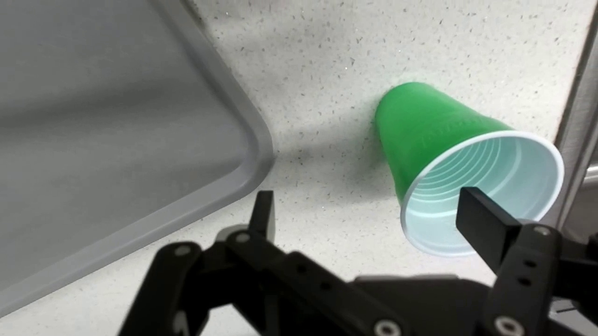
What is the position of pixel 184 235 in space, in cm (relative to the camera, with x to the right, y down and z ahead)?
(-11.8, 7.2, 34.4)

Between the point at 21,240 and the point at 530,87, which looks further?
the point at 21,240

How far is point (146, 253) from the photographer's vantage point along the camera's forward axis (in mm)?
351

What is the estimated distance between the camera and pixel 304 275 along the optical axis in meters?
0.087

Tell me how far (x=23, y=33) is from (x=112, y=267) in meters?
0.236

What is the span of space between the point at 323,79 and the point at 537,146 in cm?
14.9

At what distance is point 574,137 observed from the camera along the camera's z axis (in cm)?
32.0

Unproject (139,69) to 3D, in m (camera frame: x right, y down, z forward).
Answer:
(-0.118, -0.069, 0.248)

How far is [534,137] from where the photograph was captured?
0.175m

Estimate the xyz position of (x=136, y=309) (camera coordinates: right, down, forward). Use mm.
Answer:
(-40, 35, 82)

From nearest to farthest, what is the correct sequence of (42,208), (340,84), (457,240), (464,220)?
(464,220)
(457,240)
(340,84)
(42,208)

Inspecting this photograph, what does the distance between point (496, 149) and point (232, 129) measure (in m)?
0.197

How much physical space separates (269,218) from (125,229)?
252 millimetres

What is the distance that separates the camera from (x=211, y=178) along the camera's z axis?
0.306 meters

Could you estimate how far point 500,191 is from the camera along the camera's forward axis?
9.27 inches

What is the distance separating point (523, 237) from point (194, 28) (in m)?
0.212

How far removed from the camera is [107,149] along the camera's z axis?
0.280 metres

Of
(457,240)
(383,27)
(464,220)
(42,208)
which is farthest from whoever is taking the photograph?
(42,208)

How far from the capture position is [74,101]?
10.06 inches

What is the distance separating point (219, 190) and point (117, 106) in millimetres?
105

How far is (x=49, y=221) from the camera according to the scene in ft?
1.026

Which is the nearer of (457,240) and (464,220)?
(464,220)

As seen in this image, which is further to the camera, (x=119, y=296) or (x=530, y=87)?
(x=119, y=296)
